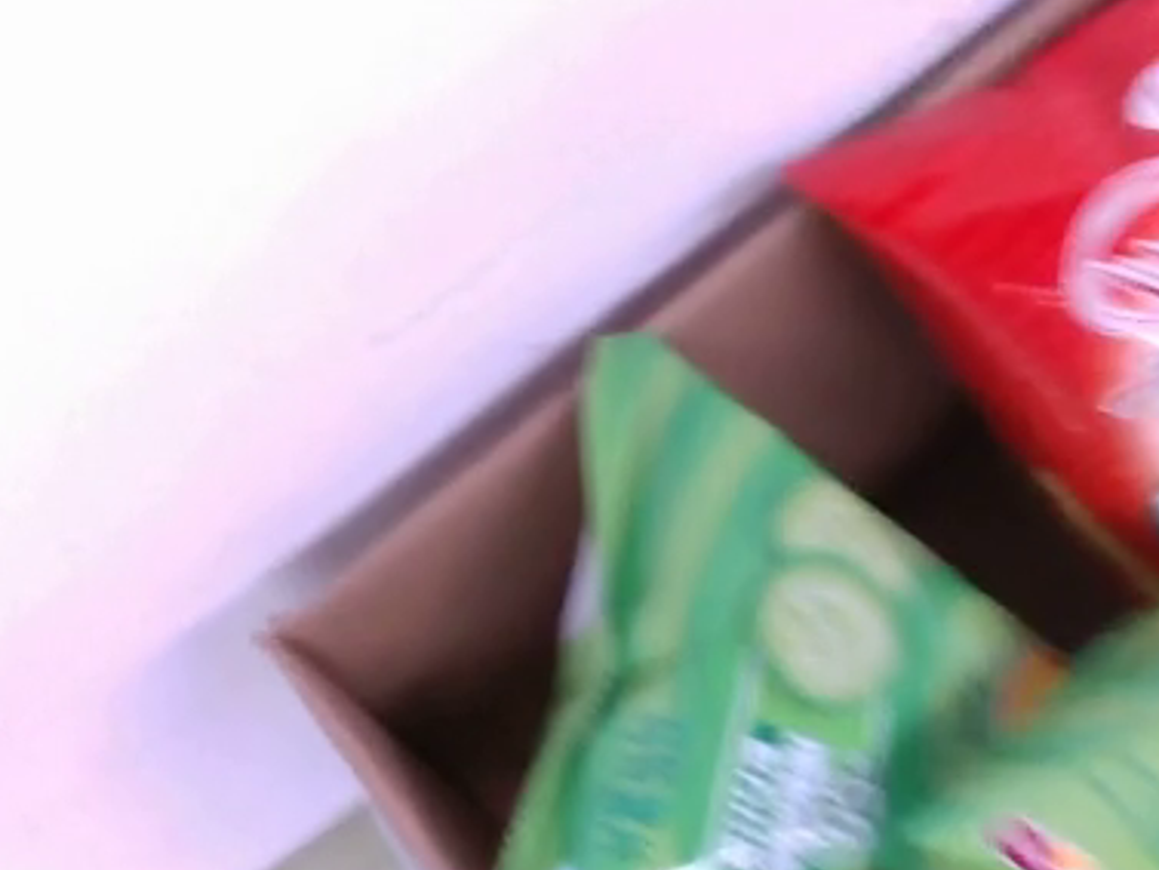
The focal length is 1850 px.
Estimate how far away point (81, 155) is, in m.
0.303
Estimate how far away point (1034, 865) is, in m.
0.318
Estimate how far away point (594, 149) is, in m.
0.372
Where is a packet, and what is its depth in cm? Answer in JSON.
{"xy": [776, 668], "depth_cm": 36.1}
